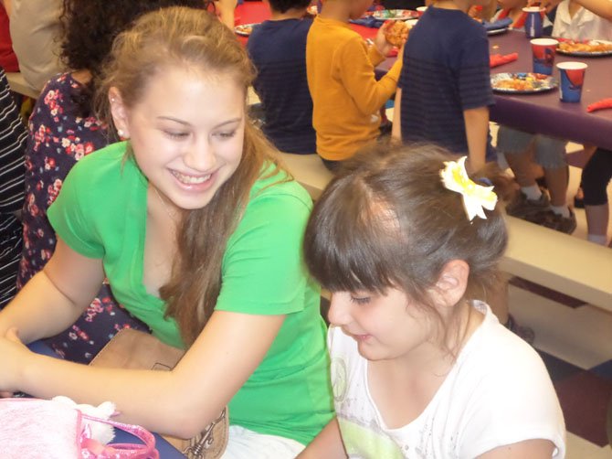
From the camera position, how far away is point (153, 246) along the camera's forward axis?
1627 mm

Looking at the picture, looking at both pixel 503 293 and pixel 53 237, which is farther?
pixel 503 293

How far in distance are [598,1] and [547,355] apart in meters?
1.59

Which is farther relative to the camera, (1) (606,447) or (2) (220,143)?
(1) (606,447)

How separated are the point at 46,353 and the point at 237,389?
41cm

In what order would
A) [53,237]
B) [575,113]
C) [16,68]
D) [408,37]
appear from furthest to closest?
[16,68], [408,37], [575,113], [53,237]

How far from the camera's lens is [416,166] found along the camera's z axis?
1247 mm

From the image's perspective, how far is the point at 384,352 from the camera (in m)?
1.25

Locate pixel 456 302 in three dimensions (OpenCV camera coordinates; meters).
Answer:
(0.21, 0.10, 1.22)

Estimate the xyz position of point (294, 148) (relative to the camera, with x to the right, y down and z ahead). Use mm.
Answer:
(-47, -330, 3535)

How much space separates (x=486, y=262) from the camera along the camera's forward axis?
4.04 ft

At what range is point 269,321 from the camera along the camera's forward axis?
4.63 ft

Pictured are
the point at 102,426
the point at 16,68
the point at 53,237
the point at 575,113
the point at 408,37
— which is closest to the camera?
the point at 102,426

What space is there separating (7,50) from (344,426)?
3741mm

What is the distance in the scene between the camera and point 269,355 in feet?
5.26

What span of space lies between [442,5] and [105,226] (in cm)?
157

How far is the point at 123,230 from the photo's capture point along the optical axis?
164 cm

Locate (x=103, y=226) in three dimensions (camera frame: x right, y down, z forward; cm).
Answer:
(-38, -1, 163)

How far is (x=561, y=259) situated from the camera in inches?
98.3

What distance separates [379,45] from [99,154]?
1.80 metres

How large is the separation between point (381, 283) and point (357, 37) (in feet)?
6.66

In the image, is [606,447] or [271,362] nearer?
[271,362]

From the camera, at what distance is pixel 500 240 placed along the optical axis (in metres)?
1.24
